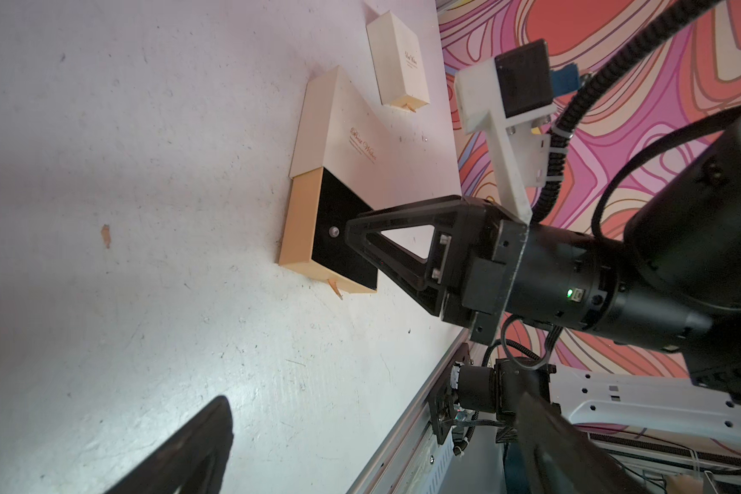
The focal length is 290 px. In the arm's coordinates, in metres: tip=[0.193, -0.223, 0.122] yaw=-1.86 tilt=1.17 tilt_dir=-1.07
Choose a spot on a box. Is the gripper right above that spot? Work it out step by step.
Box: pixel (393, 39)
Going straight down, the gripper lands at: (193, 381)
Error right in the image ≈ 0.163 m
Error up in the image ≈ 0.342 m
Image right, in the arm's axes = (cos(yaw), sin(yaw)) = (cos(-1.86), sin(-1.86)) = (-0.285, -0.958)
Image up, in the arm's axes = (-sin(yaw), cos(yaw)) = (0.958, -0.285)
Move = error right · image right + error up · image up = 0.163 · (-0.285, -0.958) + 0.342 · (0.958, -0.285) = (0.281, -0.254) m
New position = tip + move = (0.193, -0.223) + (0.281, -0.254) = (0.474, -0.477) m
Length of the move = √(0.281² + (-0.254)²) = 0.379 m
Lined up (within 0.02 m)? 0.379 ≥ 0.02, so no
